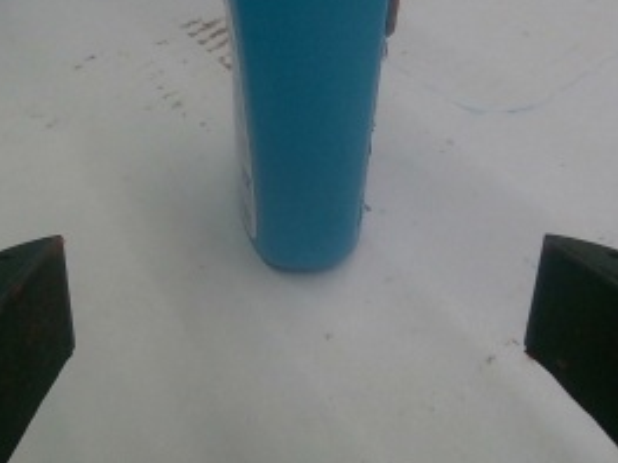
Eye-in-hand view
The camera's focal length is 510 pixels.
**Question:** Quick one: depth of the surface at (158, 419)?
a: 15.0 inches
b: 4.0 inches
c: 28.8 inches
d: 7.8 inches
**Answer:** d

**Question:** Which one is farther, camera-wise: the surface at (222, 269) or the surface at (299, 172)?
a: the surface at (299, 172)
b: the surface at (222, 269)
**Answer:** b

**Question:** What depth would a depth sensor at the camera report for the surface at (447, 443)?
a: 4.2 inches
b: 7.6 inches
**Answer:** b

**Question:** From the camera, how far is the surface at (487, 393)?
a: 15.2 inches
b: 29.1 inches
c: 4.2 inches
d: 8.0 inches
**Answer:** d

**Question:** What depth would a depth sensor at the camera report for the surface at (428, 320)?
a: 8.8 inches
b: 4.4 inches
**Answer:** a

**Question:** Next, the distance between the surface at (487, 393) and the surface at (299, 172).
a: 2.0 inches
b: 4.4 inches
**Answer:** b

